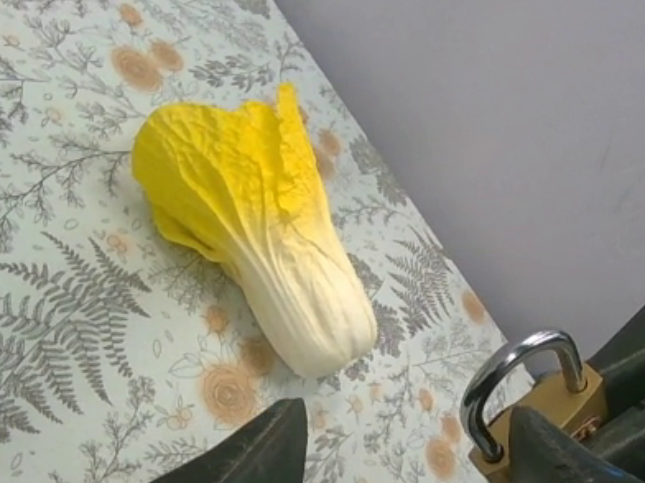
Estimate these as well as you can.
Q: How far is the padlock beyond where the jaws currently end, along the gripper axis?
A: About 0.8 centimetres.
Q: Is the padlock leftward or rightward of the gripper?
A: Right.
